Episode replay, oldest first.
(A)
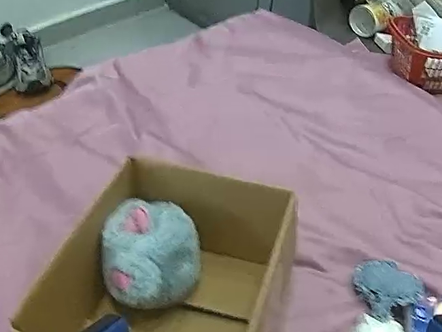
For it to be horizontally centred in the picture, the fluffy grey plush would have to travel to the right.
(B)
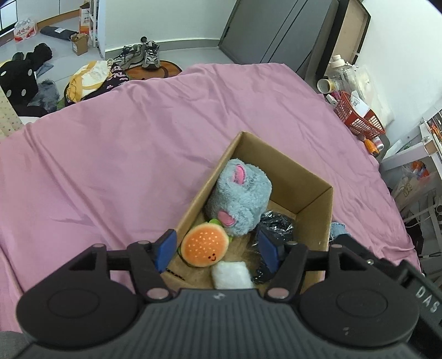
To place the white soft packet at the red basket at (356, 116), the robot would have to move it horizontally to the right in the image.
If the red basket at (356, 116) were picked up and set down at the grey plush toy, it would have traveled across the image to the left.
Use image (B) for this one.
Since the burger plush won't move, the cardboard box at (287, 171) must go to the left in the image to meet it.
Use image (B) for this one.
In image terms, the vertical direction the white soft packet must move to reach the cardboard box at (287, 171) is up.
